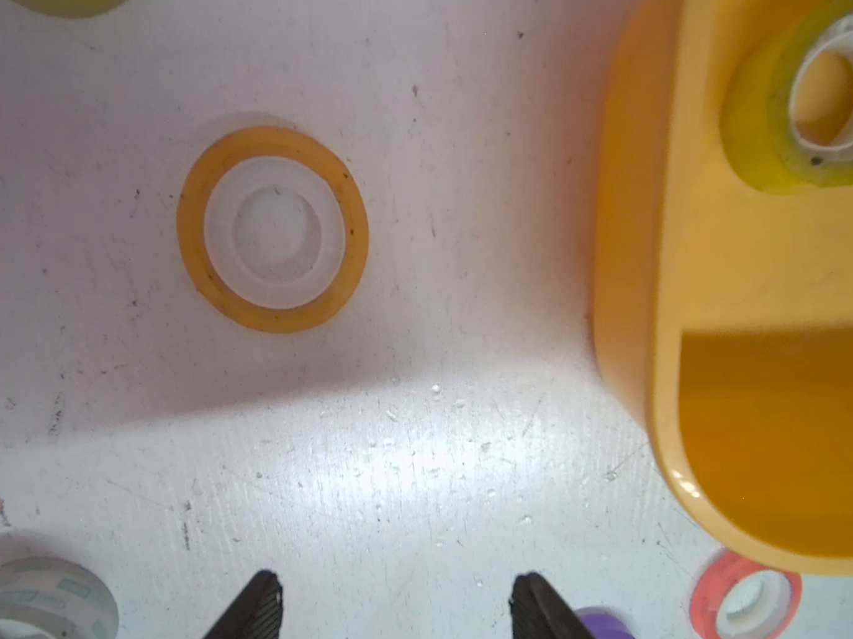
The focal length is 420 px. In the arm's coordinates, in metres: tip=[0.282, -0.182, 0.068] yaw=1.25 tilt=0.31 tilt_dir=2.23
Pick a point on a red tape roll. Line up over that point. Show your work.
Red tape roll: at (742, 632)
Spot straight below the gripper: (364, 474)
Error right in the picture ≈ 0.185 m
Error up in the picture ≈ -0.096 m
Picture right, in the arm's axes = (cos(yaw), sin(yaw)) = (cos(1.25), sin(1.25)) = (0.315, 0.949)
Picture up, in the arm's axes = (-sin(yaw), cos(yaw)) = (-0.949, 0.315)
Move = error right × picture right + error up × picture up = 0.185 × (0.315, 0.949) + (-0.096) × (-0.949, 0.315) = (0.149, 0.145) m
Target = tip + move = (0.282, -0.182) + (0.149, 0.145) = (0.431, -0.037) m
Length of the move = √(0.149² + 0.145²) = 0.208 m
Already lined up (within 0.02 m)? 0.208 ≥ 0.02, so no
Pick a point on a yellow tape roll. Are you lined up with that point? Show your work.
Yellow tape roll: at (266, 143)
Spot straight below the gripper: (364, 474)
Error right in the picture ≈ -0.028 m
Error up in the picture ≈ 0.100 m
Picture right, in the arm's axes = (cos(yaw), sin(yaw)) = (cos(1.25), sin(1.25)) = (0.315, 0.949)
Picture up, in the arm's axes = (-sin(yaw), cos(yaw)) = (-0.949, 0.315)
Move = error right × picture right + error up × picture up = -0.028 × (0.315, 0.949) + 0.100 × (-0.949, 0.315) = (-0.104, 0.005) m
Target = tip + move = (0.282, -0.182) + (-0.104, 0.005) = (0.178, -0.177) m
Length of the move = √((-0.104)² + 0.005²) = 0.104 m
Lined up (within 0.02 m)? 0.104 ≥ 0.02, so no
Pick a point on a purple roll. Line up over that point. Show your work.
Purple roll: at (605, 626)
Spot straight below the gripper: (364, 474)
Error right in the picture ≈ 0.104 m
Error up in the picture ≈ -0.076 m
Picture right, in the arm's axes = (cos(yaw), sin(yaw)) = (cos(1.25), sin(1.25)) = (0.315, 0.949)
Picture up, in the arm's axes = (-sin(yaw), cos(yaw)) = (-0.949, 0.315)
Move = error right × picture right + error up × picture up = 0.104 × (0.315, 0.949) + (-0.076) × (-0.949, 0.315) = (0.105, 0.075) m
Target = tip + move = (0.282, -0.182) + (0.105, 0.075) = (0.387, -0.107) m
Length of the move = √(0.105² + 0.075²) = 0.129 m
Already lined up (within 0.02 m)? 0.129 ≥ 0.02, so no
